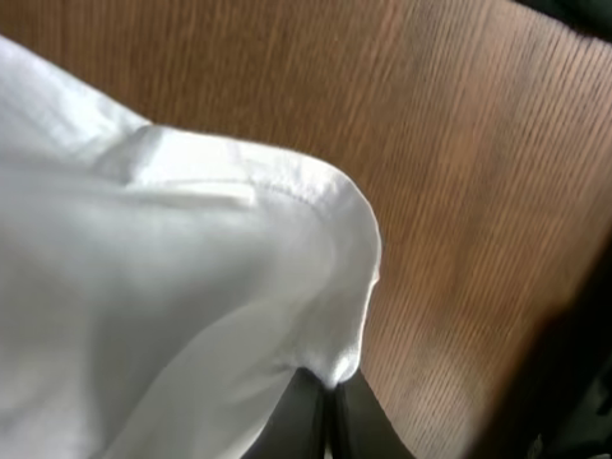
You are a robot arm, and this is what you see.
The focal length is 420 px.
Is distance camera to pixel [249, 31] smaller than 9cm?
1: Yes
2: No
2
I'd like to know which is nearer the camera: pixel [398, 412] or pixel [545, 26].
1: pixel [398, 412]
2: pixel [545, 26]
2
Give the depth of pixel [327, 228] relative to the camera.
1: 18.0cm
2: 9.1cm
1
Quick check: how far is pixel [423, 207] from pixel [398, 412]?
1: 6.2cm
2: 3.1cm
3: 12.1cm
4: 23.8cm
3
